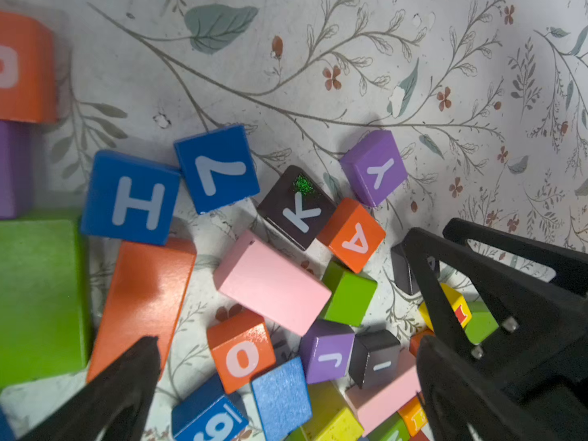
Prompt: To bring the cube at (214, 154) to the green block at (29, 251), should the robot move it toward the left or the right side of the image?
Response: left

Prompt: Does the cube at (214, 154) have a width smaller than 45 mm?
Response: yep

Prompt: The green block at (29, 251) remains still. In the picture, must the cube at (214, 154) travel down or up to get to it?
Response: down

